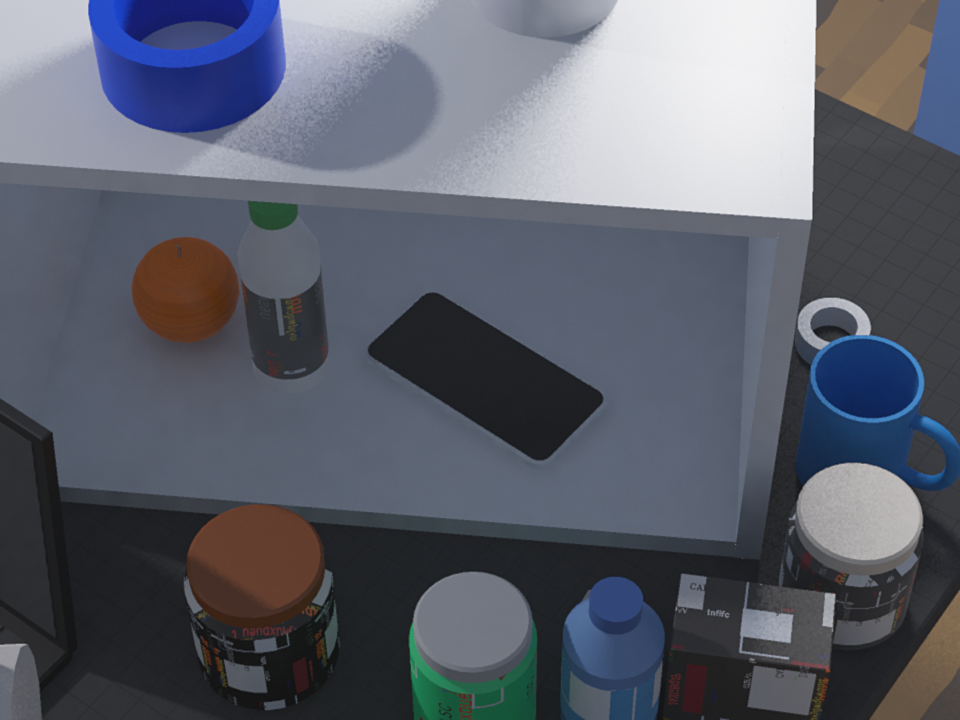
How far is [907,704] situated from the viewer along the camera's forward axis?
83.75 inches

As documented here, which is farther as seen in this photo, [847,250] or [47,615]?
[847,250]

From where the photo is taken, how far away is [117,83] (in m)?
1.210

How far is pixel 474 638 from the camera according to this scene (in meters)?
1.252

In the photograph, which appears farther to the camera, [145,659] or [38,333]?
[38,333]

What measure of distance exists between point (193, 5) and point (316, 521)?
0.351m

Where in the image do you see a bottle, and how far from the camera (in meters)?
(612, 655), 1.257 meters

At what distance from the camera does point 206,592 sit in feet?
4.197

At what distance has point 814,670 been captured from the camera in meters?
1.261

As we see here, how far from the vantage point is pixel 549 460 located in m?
1.436

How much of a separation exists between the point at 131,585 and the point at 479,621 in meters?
0.263

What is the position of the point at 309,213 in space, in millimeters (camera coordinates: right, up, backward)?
(-120, 103, -1586)

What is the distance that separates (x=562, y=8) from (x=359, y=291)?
34.9cm

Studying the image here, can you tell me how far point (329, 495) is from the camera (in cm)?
142.9

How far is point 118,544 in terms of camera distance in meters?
1.426

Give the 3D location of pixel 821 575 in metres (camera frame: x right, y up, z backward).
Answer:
(0.200, -0.126, -1.316)

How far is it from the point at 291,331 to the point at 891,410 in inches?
15.27
